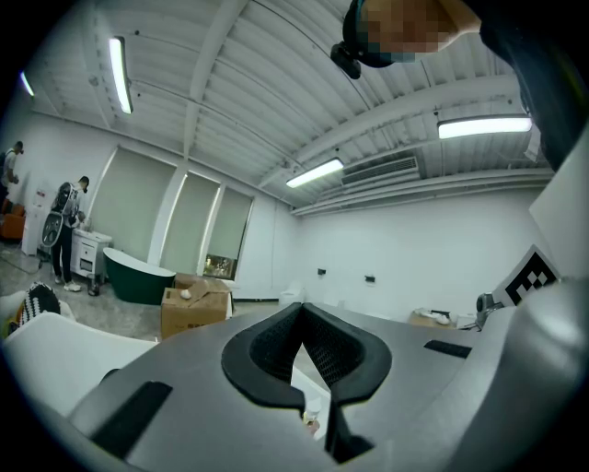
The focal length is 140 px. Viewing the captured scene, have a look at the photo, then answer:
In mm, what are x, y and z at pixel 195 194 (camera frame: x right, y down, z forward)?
(-2107, -860, 2454)

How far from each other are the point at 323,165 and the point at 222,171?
80.01 inches

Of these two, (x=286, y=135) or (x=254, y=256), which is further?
(x=254, y=256)

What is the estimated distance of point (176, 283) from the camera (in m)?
1.592

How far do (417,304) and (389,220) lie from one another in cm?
147.5

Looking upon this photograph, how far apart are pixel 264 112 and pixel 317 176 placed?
120.4 cm

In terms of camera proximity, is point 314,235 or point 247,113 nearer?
point 247,113

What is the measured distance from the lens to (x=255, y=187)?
328.6 cm

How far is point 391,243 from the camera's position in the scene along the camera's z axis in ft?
6.976

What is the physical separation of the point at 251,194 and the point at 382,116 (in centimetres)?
296.5

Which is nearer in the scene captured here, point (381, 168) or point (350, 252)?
point (381, 168)

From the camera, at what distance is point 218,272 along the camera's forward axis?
8.820 ft

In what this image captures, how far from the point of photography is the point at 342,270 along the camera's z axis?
8.850 ft

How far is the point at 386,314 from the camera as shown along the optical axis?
1854mm

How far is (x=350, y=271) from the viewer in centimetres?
258.3

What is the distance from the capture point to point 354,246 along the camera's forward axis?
264.7 cm

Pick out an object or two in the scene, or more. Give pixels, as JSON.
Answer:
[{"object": "bottle", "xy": [311, 422]}]

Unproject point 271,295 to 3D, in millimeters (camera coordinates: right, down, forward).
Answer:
(-649, 1506, 3288)
